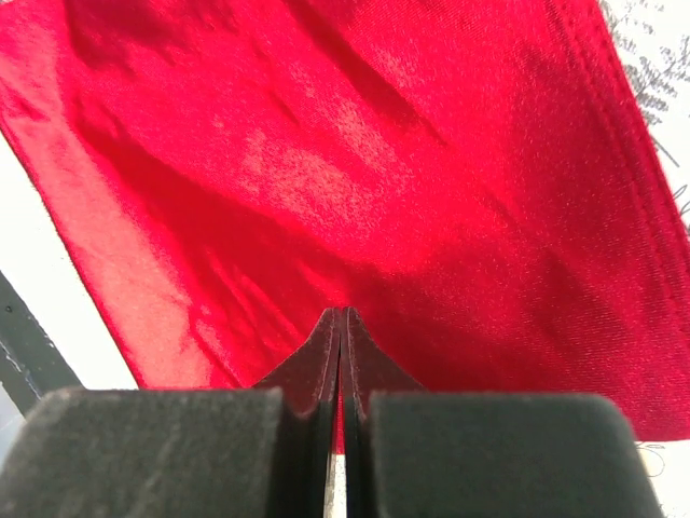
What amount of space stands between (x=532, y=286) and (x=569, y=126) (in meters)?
0.045

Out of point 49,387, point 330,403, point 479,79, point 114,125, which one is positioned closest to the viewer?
point 330,403

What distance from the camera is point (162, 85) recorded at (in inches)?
6.84

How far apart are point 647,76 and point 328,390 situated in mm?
105

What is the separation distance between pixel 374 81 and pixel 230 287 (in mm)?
106

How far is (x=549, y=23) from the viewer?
0.105 metres

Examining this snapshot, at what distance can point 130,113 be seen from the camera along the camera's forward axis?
186mm

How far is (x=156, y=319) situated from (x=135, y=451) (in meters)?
0.202

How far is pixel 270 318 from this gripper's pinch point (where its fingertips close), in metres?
0.044

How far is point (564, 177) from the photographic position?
4.43 inches

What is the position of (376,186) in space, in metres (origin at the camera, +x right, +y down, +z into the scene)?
(0.010, -0.026, 0.140)

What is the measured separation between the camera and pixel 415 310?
144 millimetres

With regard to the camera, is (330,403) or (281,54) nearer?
(330,403)

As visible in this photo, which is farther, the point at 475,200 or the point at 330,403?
the point at 475,200

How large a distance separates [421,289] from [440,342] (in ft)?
0.063

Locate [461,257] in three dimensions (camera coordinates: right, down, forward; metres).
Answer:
(0.036, -0.002, 0.132)

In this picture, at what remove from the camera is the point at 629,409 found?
0.403 ft

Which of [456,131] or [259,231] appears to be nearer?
[456,131]

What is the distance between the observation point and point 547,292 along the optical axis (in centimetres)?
12.2

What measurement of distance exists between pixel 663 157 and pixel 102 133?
21.8cm

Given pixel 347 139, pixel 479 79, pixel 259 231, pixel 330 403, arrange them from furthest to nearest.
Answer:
pixel 259 231
pixel 347 139
pixel 479 79
pixel 330 403

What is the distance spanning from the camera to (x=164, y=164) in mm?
185

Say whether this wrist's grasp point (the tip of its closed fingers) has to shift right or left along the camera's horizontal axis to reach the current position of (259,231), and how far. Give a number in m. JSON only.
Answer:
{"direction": "left", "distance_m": 0.033}

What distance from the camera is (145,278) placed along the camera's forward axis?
211 mm

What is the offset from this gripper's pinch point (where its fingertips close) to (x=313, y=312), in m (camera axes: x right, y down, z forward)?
(-0.011, 0.000, 0.018)

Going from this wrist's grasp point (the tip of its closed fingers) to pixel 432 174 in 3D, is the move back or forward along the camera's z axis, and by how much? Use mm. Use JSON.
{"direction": "back", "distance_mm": 20}

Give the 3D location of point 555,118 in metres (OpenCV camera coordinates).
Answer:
(0.055, -0.038, 0.110)
